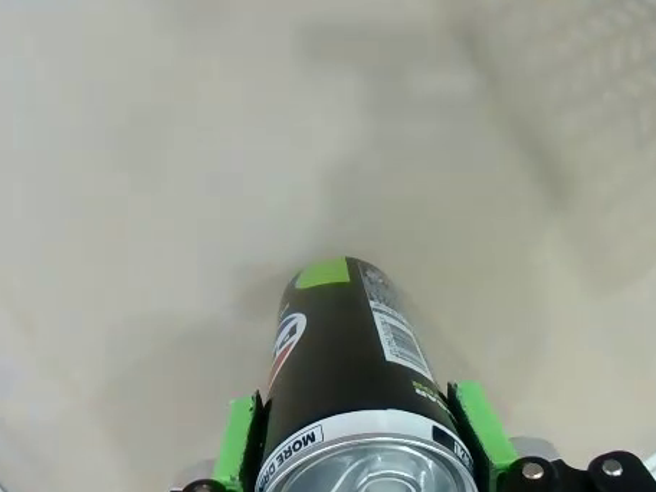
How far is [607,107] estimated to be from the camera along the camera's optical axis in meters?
0.234

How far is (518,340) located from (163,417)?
0.205 meters

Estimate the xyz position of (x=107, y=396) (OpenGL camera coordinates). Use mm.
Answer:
(-131, -87, -279)

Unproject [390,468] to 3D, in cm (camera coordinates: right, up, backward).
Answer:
(1.4, -5.1, -11.1)

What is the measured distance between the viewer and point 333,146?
0.244 m

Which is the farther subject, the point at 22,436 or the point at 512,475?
the point at 22,436

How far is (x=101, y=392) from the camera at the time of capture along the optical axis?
0.278 meters

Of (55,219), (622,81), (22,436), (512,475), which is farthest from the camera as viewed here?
(22,436)

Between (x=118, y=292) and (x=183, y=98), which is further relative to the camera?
(x=118, y=292)

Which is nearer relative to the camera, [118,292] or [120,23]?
[120,23]

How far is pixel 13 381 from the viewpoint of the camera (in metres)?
0.280

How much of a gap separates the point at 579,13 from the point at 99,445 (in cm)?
36.7

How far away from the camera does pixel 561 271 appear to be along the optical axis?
10.00 inches

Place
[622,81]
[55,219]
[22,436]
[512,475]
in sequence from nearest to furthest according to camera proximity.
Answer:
[512,475]
[622,81]
[55,219]
[22,436]

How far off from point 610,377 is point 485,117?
0.552 ft

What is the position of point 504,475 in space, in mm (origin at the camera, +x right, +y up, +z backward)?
(40, -52, -106)

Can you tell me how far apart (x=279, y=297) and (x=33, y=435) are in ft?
0.646

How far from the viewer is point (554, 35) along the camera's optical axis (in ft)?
0.745

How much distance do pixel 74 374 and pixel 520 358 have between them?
0.840 ft

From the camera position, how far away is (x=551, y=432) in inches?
10.85

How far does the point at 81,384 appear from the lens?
0.911ft

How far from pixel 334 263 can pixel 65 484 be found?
9.54 inches

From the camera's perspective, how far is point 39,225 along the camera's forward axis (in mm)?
257
